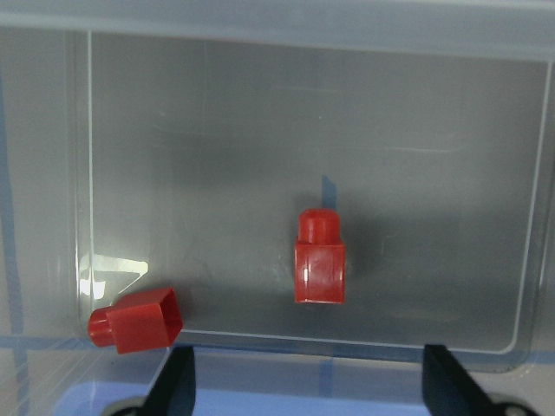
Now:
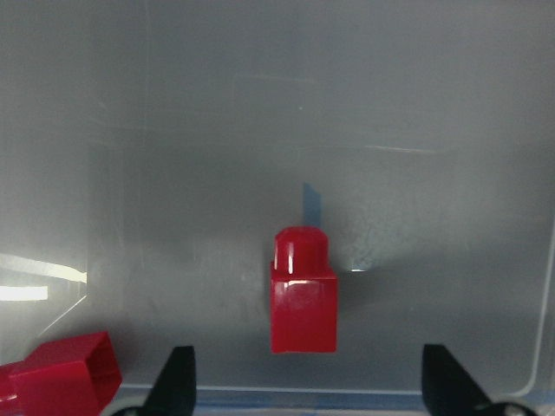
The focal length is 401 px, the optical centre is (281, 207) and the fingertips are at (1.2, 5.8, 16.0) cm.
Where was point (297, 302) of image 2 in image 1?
[314, 264]
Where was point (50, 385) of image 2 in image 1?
[135, 321]
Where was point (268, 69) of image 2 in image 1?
[296, 85]
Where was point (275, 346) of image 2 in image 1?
[297, 296]
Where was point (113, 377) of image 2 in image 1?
[176, 323]
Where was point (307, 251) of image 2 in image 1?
[323, 227]
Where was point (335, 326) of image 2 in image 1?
[343, 282]
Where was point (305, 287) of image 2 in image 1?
[321, 253]
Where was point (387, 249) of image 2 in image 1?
[388, 228]
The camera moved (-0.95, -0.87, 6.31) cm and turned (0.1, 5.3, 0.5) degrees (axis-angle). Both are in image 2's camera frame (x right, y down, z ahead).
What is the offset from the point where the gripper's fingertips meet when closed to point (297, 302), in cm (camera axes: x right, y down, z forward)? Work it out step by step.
In image 1: (314, 264)
Lens distortion: small
Without the rotation = (314, 264) rotated by (-0.1, -5.3, -0.5) degrees = (277, 264)
Shift in y = 264 - 302 = -38 px
Pixels from centre = 264 - 207 = 57 px
Depth = (focal length * move down - pixels from centre * move ahead) / shift = (401 * (-0.87) - 57 * 6.31) / (-38) = (-348.87 - 359.67) / (-38) = -708.54 / (-38) = 18.6 cm
Right of the camera = (x - centre x) * depth / focal length = (297 - 281) * 18.6 / 401 = 0.7 cm
Down from the camera = (y - centre y) * depth / focal length = (302 - 207) * 18.6 / 401 = 4.4 cm
Offset = (right, down, depth) - fingertips = (0.7, 4.4, 18.6) - (1.2, 5.8, 16.0) = (-0.5, -1.4, 2.6) cm
Between the fingers? no
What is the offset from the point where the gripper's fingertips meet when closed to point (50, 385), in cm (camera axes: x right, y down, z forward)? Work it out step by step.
In image 1: (135, 321)
Lens distortion: small
Without the rotation = (135, 321) rotated by (-0.1, -5.3, -0.5) degrees = (92, 328)
Shift in y = 328 - 385 = -57 px
Pixels from centre = 328 - 207 = 121 px
Depth = (focal length * move down - pixels from centre * move ahead) / shift = (401 * (-0.87) - 121 * 6.31) / (-57) = (-348.87 - 763.51) / (-57) = -1112.38 / (-57) = 19.5 cm
Right of the camera = (x - centre x) * depth / focal length = (50 - 281) * 19.5 / 401 = -11.2 cm
Down from the camera = (y - centre y) * depth / focal length = (385 - 207) * 19.5 / 401 = 8.7 cm
Offset = (right, down, depth) - fingertips = (-11.2, 8.7, 19.5) - (1.2, 5.8, 16.0) = (-12.4, 2.9, 3.5) cm
Between the fingers? no
